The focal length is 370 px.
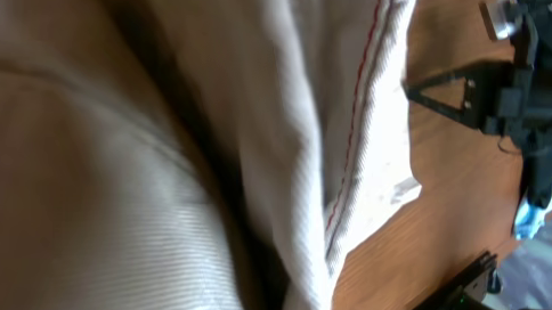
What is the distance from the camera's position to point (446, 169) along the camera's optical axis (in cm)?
52.9

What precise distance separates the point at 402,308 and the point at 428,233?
4.82 inches

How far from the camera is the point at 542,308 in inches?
41.84

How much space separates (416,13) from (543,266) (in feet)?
3.290

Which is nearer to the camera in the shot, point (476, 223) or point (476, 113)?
point (476, 113)

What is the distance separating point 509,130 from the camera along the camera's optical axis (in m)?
0.344

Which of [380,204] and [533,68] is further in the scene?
[380,204]

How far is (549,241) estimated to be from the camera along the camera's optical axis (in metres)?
1.030

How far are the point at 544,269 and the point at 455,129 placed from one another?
831 millimetres

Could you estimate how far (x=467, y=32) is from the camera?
479mm

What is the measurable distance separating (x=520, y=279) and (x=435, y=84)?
101.2cm

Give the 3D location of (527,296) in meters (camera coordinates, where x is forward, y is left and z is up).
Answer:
(1.088, -0.756, -0.427)

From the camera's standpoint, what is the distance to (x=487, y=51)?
1.706ft

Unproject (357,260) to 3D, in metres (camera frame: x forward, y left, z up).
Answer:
(0.457, -0.102, -0.132)

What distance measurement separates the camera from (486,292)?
2.233 ft

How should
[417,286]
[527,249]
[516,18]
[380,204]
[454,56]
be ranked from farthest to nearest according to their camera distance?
[527,249]
[417,286]
[454,56]
[380,204]
[516,18]

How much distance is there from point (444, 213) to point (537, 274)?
0.764 m

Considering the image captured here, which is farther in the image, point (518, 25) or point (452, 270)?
point (452, 270)

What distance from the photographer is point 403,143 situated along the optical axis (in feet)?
1.460

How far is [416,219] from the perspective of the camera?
515 millimetres

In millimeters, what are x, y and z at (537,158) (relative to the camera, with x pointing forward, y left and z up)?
(687, -488, -7)

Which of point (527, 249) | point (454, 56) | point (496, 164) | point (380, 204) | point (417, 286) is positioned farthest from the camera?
point (527, 249)

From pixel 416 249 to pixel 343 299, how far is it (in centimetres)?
14.7
